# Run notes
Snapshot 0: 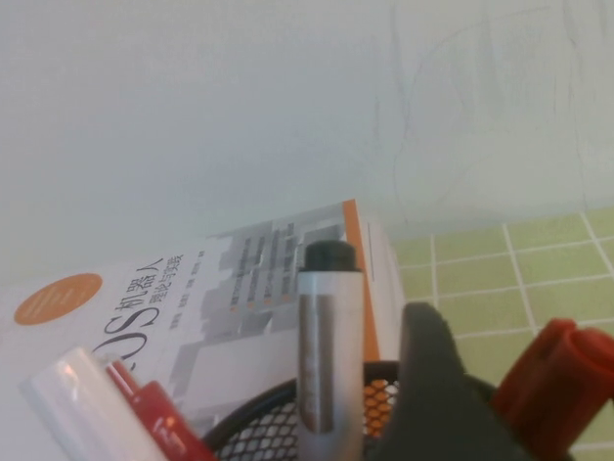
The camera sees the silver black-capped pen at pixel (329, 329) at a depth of 15 centimetres.
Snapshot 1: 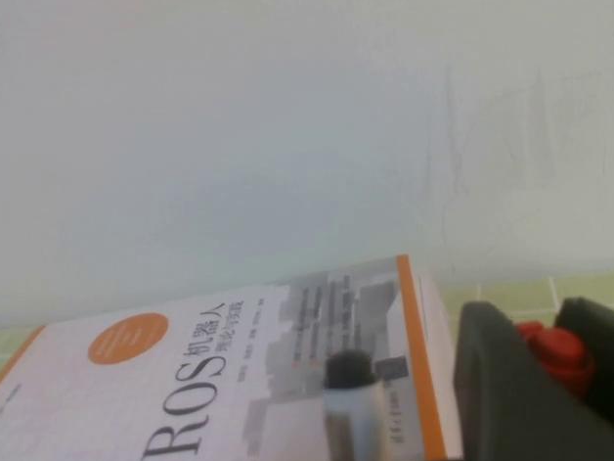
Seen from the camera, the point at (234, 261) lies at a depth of 50 centimetres.
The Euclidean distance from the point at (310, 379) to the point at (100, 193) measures 29 centimetres.
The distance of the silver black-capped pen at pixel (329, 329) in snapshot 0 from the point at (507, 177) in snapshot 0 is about 30 centimetres.
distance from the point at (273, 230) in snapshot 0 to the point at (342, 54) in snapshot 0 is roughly 13 centimetres
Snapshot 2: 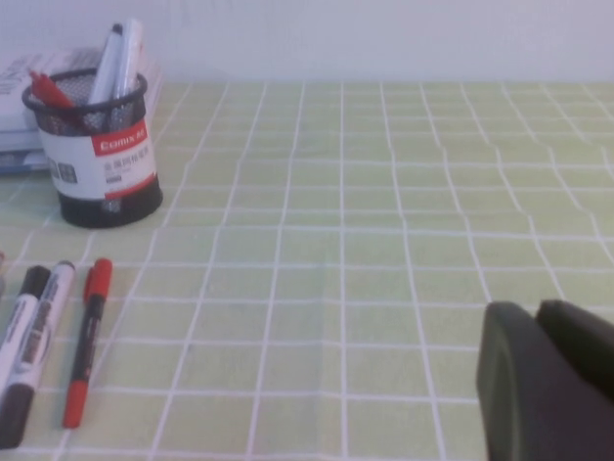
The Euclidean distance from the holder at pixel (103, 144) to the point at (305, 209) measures 17 centimetres.
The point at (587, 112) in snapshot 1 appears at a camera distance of 38 centimetres.
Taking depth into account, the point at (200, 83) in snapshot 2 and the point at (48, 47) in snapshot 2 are 20 centimetres apart.
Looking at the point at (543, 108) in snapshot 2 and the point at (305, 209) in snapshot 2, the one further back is the point at (543, 108) in snapshot 2.
